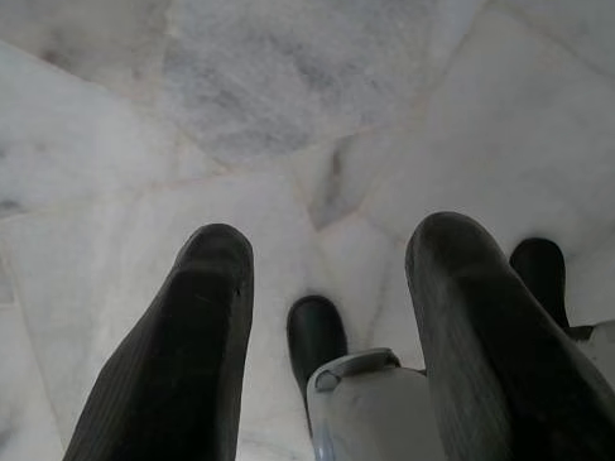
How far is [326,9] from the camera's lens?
0.614 metres

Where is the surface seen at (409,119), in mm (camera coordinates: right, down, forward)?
(127, -137, 630)

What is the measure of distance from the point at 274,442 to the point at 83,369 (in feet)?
0.841

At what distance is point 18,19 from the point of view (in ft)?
1.949

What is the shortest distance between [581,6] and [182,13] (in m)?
0.494

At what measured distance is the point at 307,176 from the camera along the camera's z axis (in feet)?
2.065

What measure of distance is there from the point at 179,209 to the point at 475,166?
1.218ft

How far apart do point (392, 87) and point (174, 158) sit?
0.920ft

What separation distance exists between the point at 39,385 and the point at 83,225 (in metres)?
0.209

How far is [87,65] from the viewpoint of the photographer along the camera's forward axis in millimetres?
603

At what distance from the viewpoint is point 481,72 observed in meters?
0.631

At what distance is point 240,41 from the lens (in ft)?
2.006

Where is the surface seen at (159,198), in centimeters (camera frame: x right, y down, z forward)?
(-18.1, -3.8, 62.3)

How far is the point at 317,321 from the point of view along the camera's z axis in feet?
2.039

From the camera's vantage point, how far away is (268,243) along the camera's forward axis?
2.080 ft

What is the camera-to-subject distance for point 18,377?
0.630 metres

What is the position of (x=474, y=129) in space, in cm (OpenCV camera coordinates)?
(20.8, -12.6, 63.6)

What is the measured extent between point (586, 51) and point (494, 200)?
220 millimetres
